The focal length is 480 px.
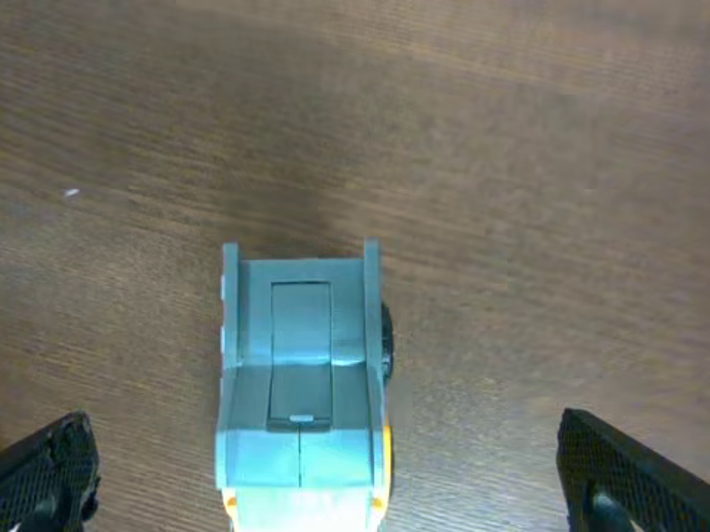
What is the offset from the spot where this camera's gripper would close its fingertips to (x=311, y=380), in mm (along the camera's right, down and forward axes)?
(-4, -1, 45)

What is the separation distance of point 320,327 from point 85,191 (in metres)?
0.136

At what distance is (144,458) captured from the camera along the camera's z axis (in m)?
0.194

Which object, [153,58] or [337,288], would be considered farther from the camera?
[153,58]

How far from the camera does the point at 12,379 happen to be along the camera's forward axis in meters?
0.193

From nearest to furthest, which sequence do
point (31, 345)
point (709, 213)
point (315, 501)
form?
1. point (315, 501)
2. point (31, 345)
3. point (709, 213)

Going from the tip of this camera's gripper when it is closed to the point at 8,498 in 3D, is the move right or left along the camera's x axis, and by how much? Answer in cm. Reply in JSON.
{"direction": "left", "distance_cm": 4.3}

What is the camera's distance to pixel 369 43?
22.2 cm

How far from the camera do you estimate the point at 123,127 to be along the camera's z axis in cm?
20.9

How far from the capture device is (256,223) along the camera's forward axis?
0.209m

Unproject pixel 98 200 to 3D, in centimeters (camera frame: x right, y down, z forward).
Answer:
(-11.5, -2.9, 20.4)

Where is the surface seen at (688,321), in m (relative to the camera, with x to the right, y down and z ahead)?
(0.143, 0.024, 0.219)

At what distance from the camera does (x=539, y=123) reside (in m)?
0.224

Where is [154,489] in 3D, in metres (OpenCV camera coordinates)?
(-0.084, 0.094, 0.193)

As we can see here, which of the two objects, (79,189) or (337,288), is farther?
(79,189)

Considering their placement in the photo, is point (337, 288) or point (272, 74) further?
point (272, 74)

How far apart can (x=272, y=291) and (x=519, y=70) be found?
0.532 ft

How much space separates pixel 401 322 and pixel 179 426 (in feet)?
0.341

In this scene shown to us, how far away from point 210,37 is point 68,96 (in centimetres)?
7.1

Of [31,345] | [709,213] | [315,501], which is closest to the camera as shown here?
[315,501]

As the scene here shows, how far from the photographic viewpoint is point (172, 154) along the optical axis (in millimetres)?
209

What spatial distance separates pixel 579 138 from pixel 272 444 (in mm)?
189

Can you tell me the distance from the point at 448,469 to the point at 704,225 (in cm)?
15.6

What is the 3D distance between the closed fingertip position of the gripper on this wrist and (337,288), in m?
0.058

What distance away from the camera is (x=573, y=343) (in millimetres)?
214

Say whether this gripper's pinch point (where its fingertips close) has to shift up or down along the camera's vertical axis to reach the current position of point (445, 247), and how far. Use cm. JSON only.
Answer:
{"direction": "up", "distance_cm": 4.3}

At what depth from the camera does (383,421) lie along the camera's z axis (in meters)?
0.131
